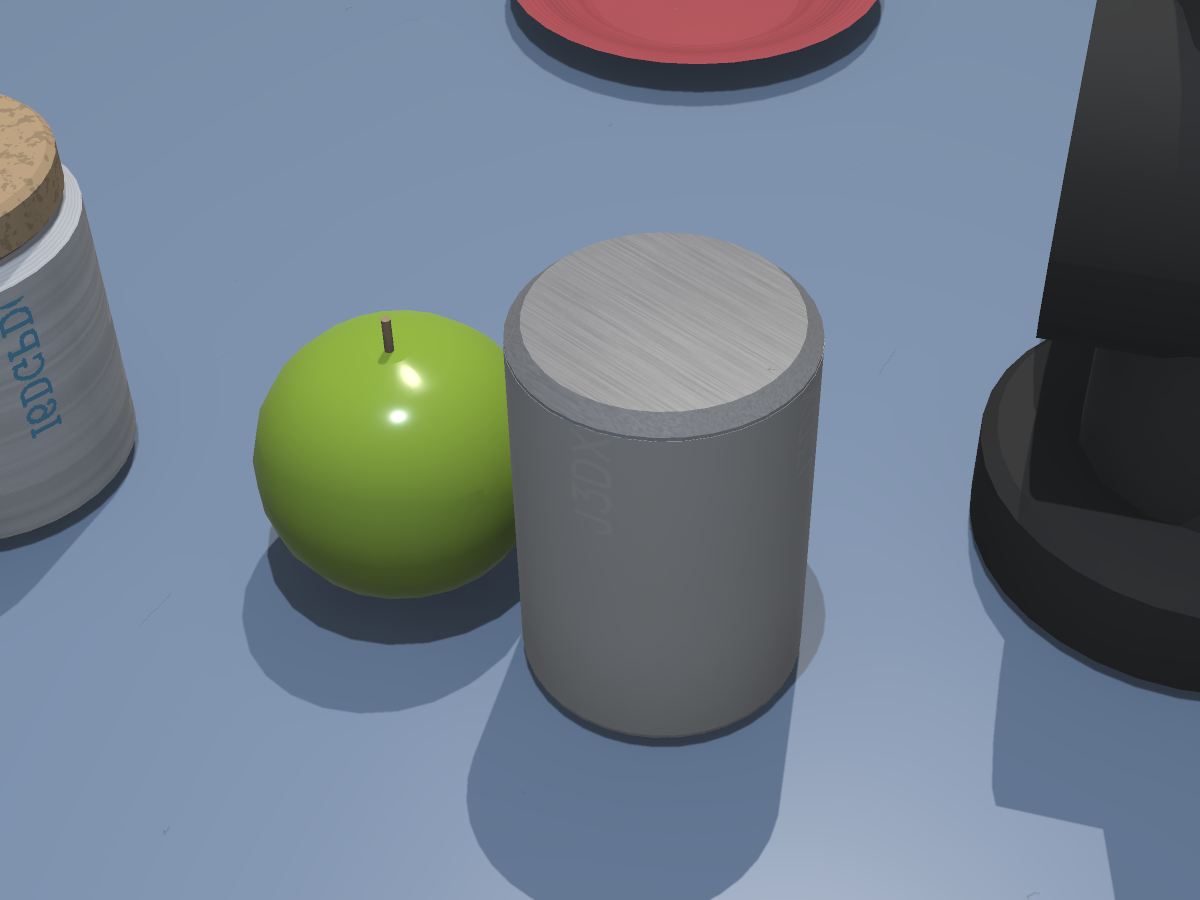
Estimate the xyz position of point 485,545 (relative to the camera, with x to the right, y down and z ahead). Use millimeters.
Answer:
(-30, 25, 487)

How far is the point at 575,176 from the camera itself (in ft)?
2.19

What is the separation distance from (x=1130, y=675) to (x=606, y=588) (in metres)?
0.15

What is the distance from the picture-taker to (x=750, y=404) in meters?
0.41

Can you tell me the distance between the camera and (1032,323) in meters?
0.60

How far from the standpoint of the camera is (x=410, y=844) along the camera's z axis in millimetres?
458

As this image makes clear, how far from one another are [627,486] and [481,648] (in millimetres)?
105

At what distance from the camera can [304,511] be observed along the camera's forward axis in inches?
18.84

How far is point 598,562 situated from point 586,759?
0.07 meters

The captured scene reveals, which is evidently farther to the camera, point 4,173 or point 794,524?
point 4,173

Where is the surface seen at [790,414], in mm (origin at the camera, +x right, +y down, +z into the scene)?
(42, -8, 419)

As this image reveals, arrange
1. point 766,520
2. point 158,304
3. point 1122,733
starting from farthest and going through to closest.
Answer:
point 158,304, point 1122,733, point 766,520

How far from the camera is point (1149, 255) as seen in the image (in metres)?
0.42

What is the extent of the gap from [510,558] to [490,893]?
0.364ft

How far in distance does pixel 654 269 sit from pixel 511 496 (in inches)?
3.03

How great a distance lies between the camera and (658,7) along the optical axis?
0.75 meters

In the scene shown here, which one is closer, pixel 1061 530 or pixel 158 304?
pixel 1061 530

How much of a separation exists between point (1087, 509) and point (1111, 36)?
0.426ft

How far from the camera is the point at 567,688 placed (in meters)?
0.48

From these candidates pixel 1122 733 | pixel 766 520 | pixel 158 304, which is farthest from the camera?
pixel 158 304

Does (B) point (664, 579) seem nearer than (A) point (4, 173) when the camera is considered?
Yes

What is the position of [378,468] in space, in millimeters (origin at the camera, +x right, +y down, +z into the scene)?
(-55, 5, 469)

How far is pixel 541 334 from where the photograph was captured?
42.8 centimetres
